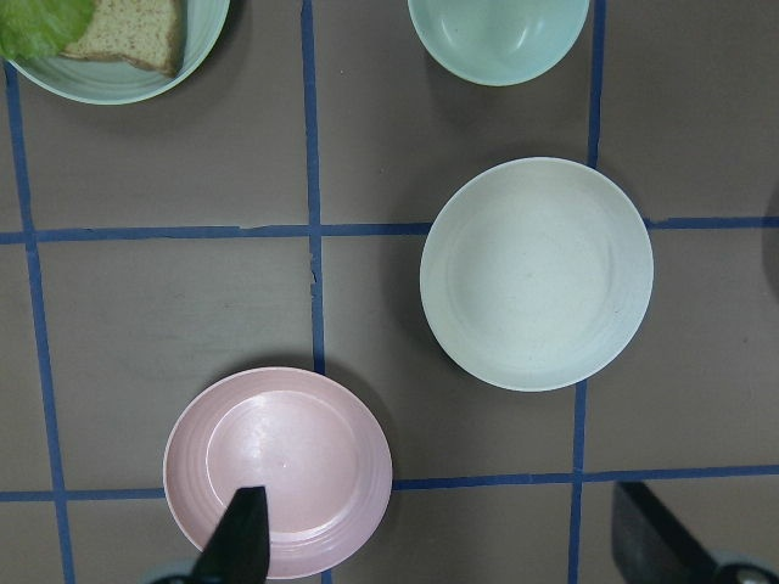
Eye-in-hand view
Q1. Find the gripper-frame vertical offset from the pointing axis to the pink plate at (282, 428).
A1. down: 10.7 centimeters

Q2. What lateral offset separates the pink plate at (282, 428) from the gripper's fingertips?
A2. left: 11.5 centimeters

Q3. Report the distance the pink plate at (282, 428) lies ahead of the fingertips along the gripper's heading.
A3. 35.7 centimeters

